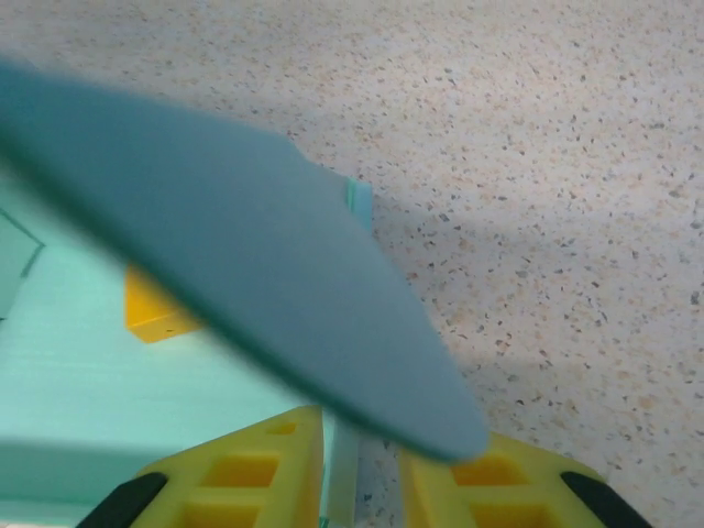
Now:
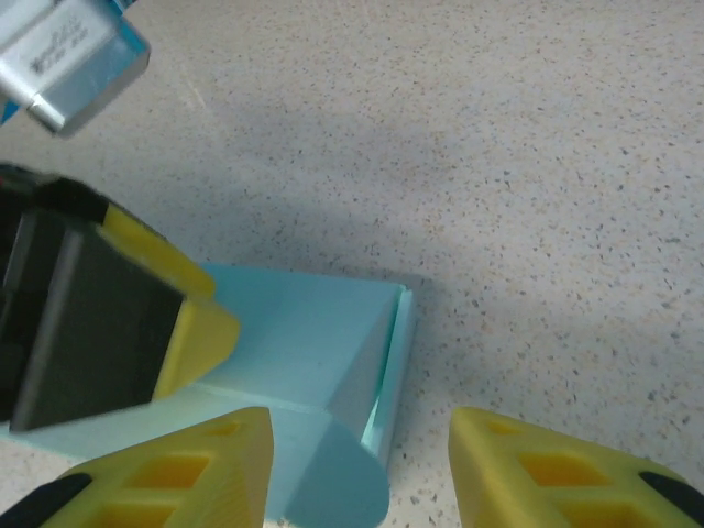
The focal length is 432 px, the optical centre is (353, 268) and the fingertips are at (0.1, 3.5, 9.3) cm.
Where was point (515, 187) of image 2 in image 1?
[462, 85]
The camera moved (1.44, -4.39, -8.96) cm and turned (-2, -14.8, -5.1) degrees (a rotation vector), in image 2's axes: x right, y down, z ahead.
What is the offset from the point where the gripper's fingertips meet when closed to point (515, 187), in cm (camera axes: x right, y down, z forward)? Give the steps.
Same point in image 1: (462, 85)
Lens distortion: small
Corrected for the turn = (462, 85) rotated by (2, 14.8, 5.1) degrees = (615, 62)
Disparity in y = 62 − 187 = -125 px
Pixels from centre = 62 − 268 = -206 px
Depth = (focal length × move down − pixels from centre × move ahead) / disparity = (432 × (-4.39) − (-206) × (-8.96)) / (-125) = (-1896.48 − 1845.76) / (-125) = -3742.24 / (-125) = 29.9 cm
Right of the camera = (x − centre x) × depth / focal length = (515 − 353) × 29.9 / 432 = 11.2 cm
Down from the camera = (y − centre y) × depth / focal length = (187 − 268) × 29.9 / 432 = -5.6 cm
Offset = (right, down, depth) − fingertips = (11.2, -5.6, 29.9) − (0.1, 3.5, 9.3) = (11.1, -9.1, 20.6) cm
Would the fingertips close on that exact spot? no
